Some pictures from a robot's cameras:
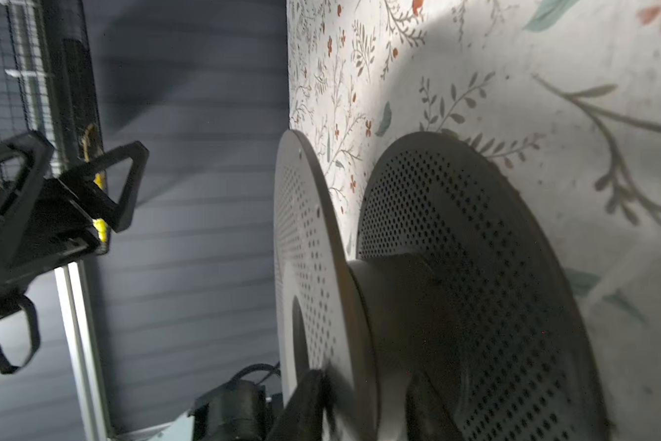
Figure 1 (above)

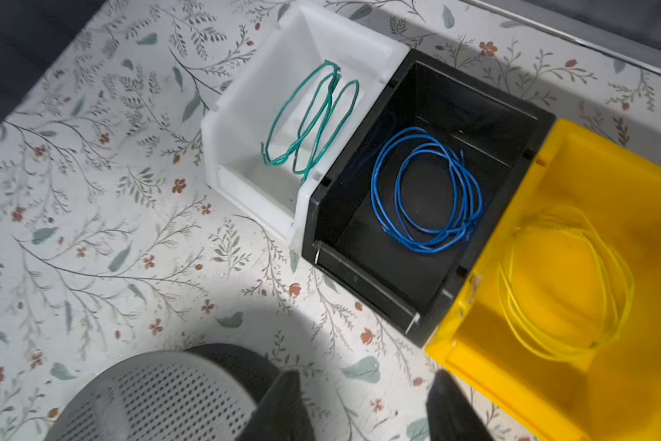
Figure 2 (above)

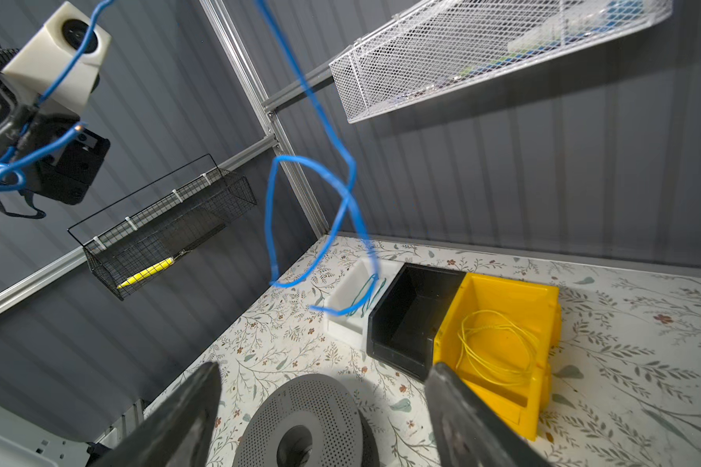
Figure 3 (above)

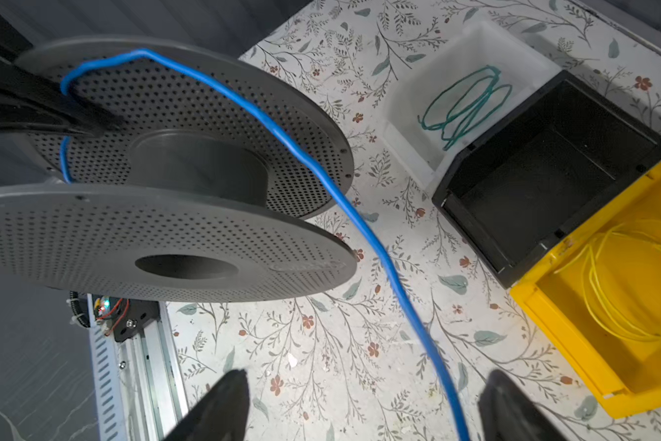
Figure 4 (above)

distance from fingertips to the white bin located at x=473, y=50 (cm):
41.7
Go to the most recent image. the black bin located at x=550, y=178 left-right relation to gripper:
right
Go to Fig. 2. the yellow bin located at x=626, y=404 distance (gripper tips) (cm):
20.7
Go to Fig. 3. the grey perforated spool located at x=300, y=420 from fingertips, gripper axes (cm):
left: 3.3, down: 32.4, forward: 16.3
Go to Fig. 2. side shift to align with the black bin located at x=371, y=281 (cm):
right: 0.6
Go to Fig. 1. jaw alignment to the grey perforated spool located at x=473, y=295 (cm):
right: 4.1, up: 0.2
